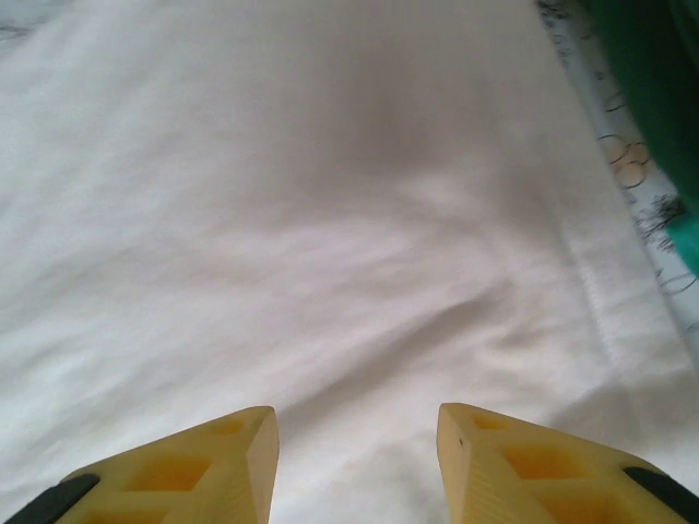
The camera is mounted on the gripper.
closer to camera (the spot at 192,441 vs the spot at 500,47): The spot at 192,441.
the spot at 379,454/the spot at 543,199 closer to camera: The spot at 543,199.
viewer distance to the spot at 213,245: 15.5 centimeters.
